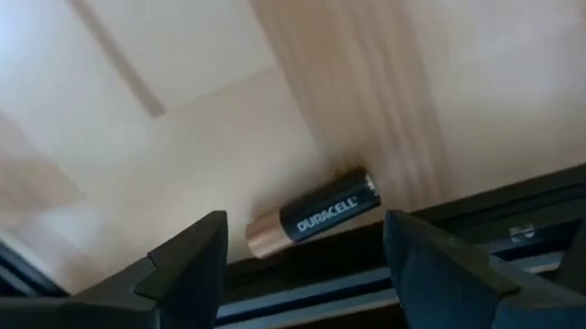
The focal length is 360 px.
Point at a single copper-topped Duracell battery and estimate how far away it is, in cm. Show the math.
Location: (314, 214)
Opposite edges: (302, 195), (319, 233)
Size in the image = √((319 − 302)² + (233 − 195)²) = 42 px
Actual size ≈ 1.4 cm
Distance = focal length × actual size / size in the image = 360 × 1.4 / 42 = 12.0 cm
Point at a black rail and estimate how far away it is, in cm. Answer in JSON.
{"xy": [549, 199], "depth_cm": 11.7}
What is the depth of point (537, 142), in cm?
11.1
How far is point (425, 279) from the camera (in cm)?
8.2
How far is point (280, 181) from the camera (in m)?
0.13
